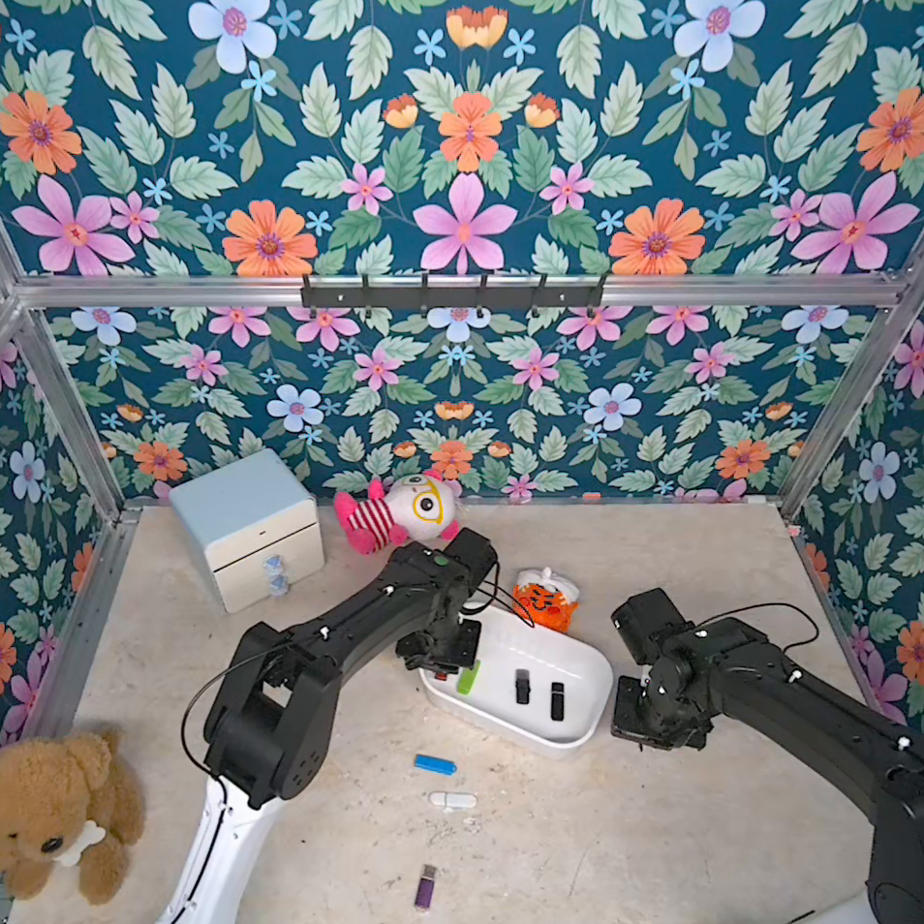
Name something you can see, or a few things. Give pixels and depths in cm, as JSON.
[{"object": "purple usb drive", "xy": [423, 895], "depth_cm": 82.8}, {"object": "black hook rail", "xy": [424, 296], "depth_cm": 94.1}, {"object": "brown teddy bear", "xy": [27, 808], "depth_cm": 69.9}]
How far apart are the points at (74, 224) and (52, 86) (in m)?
0.152
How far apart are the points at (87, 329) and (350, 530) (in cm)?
47.5
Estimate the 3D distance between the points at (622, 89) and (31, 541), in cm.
97.0
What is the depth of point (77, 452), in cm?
115.6
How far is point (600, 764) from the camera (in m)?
0.933
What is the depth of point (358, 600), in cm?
67.0
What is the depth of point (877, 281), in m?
0.949
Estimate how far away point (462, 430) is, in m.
1.158
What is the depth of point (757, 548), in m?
1.178
